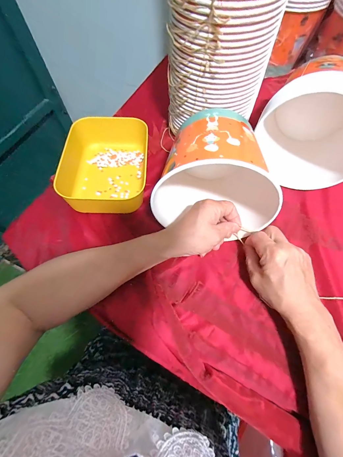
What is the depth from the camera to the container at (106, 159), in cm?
38.6
